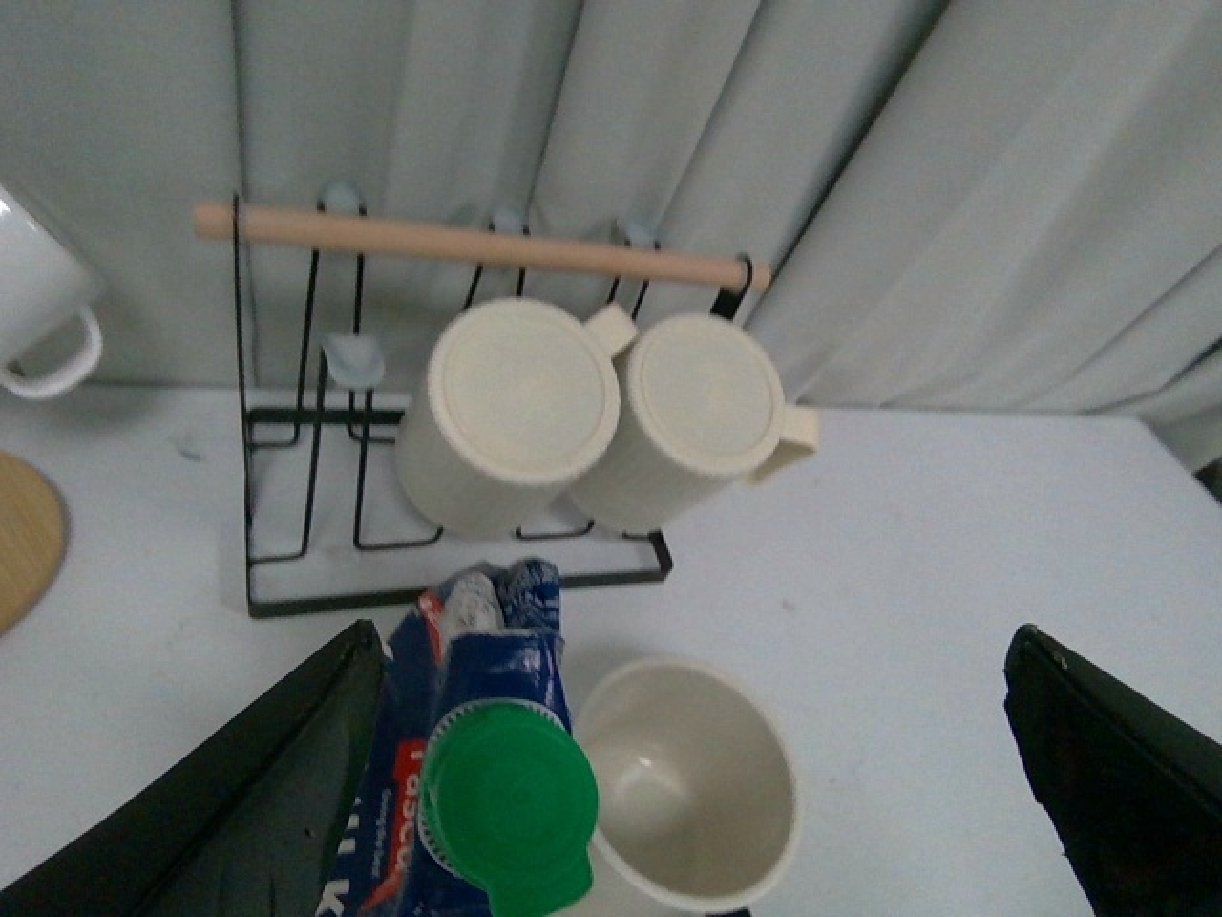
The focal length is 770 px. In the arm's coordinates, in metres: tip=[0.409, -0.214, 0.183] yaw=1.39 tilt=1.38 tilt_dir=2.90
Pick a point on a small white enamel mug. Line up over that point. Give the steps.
Small white enamel mug: pixel (39, 285)
Going straight down, the gripper lands at: (556, 811)
Gap right in the image: about -0.184 m
Gap up in the image: about 0.176 m
Image right, in the arm's axes = (cos(yaw), sin(yaw)) = (cos(1.39), sin(1.39)) = (0.180, 0.984)
Image up, in the arm's axes = (-sin(yaw), cos(yaw)) = (-0.984, 0.180)
Move = gap right * image right + gap up * image up = -0.184 * (0.180, 0.984) + 0.176 * (-0.984, 0.180) = (-0.206, -0.149) m
New position = tip + move = (0.409, -0.214) + (-0.206, -0.149) = (0.203, -0.363) m
Length of the move = sqrt((-0.206)^2 + (-0.149)^2) = 0.254 m
Lined up before moving (within 0.02 m)? 0.254 >= 0.02, so no
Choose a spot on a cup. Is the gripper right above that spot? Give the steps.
Cup: pixel (690, 774)
Going straight down, the gripper lands at: (556, 811)
Gap right in the image: about 0.111 m
Gap up in the image: about 0.111 m
Image right, in the arm's axes = (cos(yaw), sin(yaw)) = (cos(1.39), sin(1.39)) = (0.180, 0.984)
Image up, in the arm's axes = (-sin(yaw), cos(yaw)) = (-0.984, 0.180)
Move = gap right * image right + gap up * image up = 0.111 * (0.180, 0.984) + 0.111 * (-0.984, 0.180) = (-0.089, 0.129) m
New position = tip + move = (0.409, -0.214) + (-0.089, 0.129) = (0.320, -0.085) m
Length of the move = sqrt((-0.089)^2 + 0.129^2) = 0.157 m
Lined up (within 0.02 m)? 0.157 >= 0.02, so no
